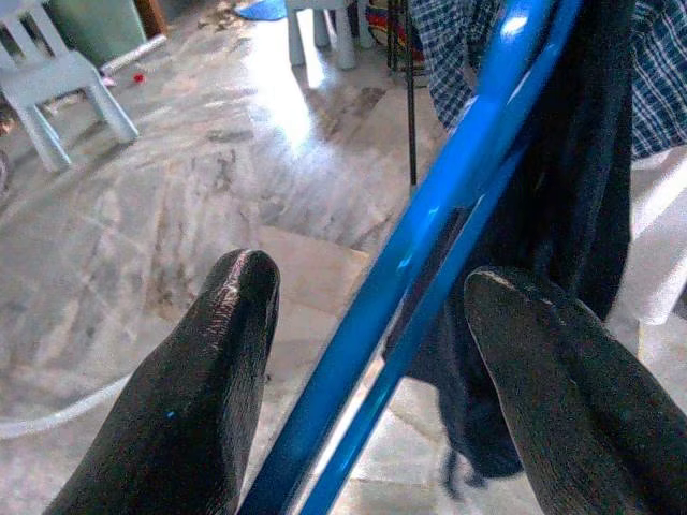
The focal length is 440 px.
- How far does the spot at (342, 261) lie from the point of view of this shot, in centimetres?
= 110.8
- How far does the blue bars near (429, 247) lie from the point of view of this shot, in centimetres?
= 9.6
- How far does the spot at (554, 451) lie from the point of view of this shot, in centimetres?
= 6.7
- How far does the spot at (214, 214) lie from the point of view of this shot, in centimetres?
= 128.3
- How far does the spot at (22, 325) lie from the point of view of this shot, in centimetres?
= 105.2
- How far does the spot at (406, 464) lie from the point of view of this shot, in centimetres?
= 77.1
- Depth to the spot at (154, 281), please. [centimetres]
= 111.4
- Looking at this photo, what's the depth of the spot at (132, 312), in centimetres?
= 105.0
